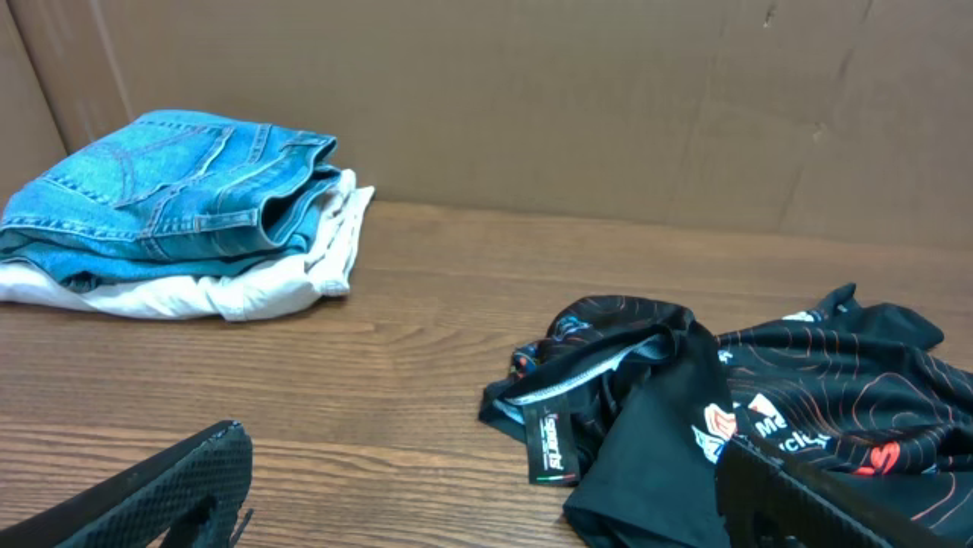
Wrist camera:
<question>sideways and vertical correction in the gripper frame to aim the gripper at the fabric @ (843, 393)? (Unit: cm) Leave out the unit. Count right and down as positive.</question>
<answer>(24.9, 15.3)</answer>
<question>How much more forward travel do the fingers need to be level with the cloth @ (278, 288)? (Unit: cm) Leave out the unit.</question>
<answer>26.2</answer>
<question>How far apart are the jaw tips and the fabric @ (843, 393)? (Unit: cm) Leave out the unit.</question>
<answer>35.5</answer>
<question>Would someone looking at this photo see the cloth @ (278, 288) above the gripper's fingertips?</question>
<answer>yes</answer>
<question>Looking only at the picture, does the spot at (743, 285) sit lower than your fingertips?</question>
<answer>no</answer>
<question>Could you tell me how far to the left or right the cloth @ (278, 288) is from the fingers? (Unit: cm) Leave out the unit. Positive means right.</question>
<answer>-16.0</answer>
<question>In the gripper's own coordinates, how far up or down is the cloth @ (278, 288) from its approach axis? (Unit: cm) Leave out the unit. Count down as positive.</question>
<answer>10.2</answer>
